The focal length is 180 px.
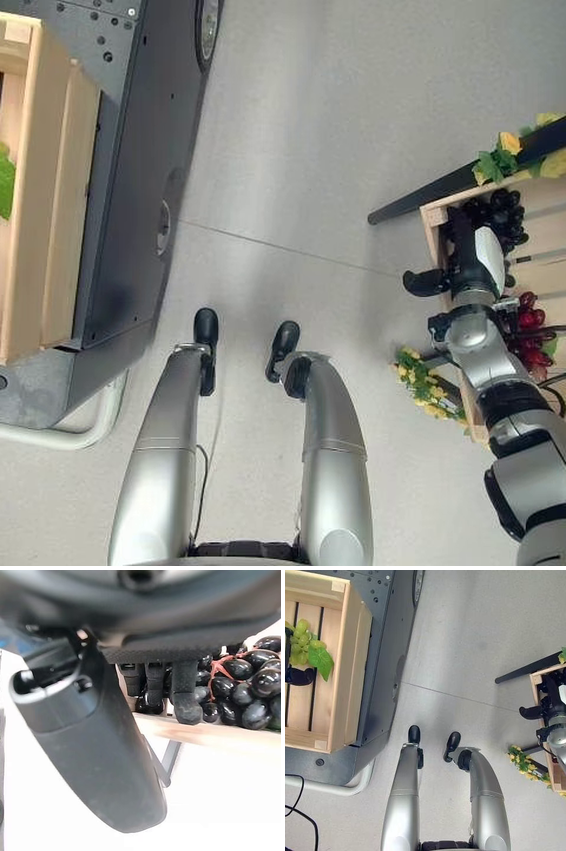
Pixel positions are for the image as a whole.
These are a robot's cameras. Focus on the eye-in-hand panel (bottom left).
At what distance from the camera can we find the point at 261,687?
0.129m

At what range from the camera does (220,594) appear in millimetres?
41

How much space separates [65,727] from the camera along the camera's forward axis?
0.053 metres

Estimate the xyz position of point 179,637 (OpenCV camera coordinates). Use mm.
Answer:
(12, -22, 54)

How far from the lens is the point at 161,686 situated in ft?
0.476

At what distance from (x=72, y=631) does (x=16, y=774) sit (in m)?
0.903

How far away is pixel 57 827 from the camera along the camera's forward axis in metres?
0.520

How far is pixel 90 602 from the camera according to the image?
41 millimetres

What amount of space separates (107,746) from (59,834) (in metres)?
0.608

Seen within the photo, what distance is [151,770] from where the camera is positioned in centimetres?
8.0

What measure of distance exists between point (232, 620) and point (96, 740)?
0.052 meters

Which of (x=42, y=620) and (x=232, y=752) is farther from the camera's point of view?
(x=232, y=752)

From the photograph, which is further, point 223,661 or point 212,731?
point 223,661

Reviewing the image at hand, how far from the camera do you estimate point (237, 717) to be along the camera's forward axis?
0.141 m

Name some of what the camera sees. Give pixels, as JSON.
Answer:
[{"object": "black grapes", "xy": [251, 696]}]

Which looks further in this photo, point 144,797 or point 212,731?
point 212,731

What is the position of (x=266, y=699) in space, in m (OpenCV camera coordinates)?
(0.091, -0.008, 0.133)
